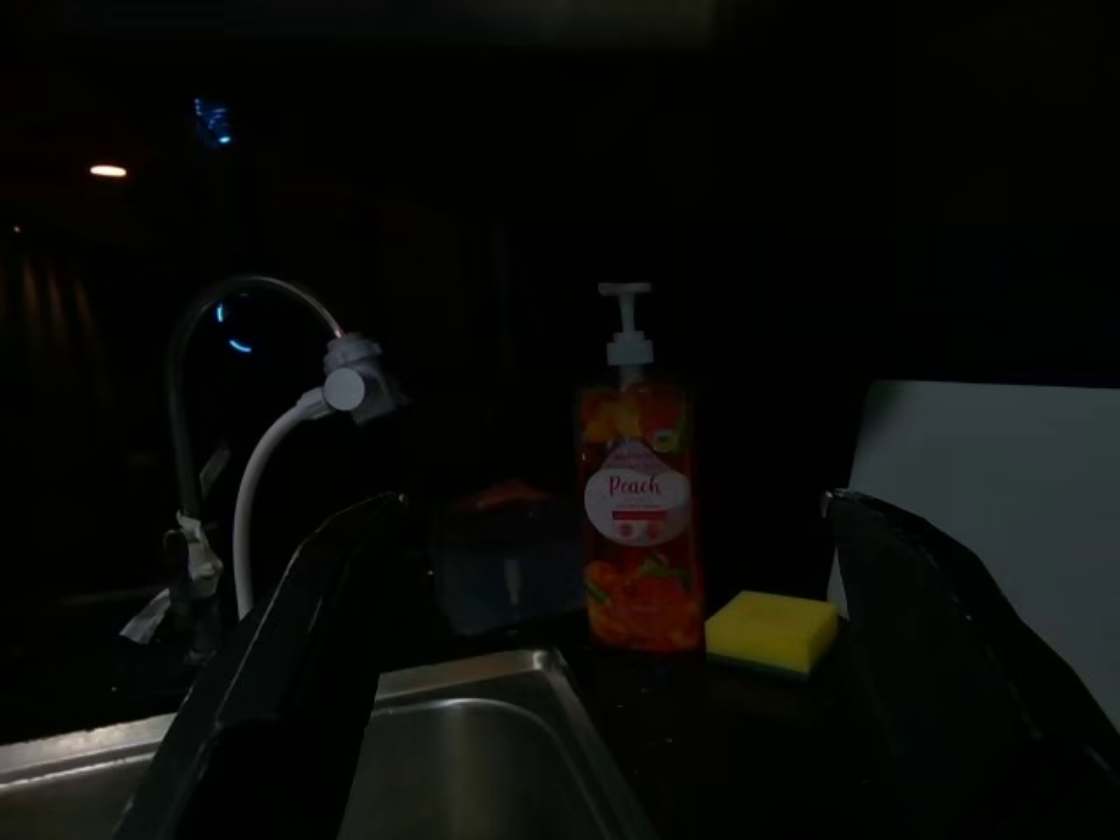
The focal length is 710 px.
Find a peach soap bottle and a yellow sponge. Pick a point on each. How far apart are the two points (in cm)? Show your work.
Peach soap bottle: at (636, 508), depth ≈ 48.7 cm
Yellow sponge: at (770, 632), depth ≈ 47.5 cm
Difference across the image ≈ 12.2 cm
Depth difference = 48.7 - 47.5 = 1.2 cm
Distance = √(difference across the image² + depth difference²) = √(12.2² + 1.2²) = 12.3 cm
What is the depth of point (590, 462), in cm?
49.6
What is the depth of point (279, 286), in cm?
48.1
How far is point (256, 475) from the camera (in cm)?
47.1
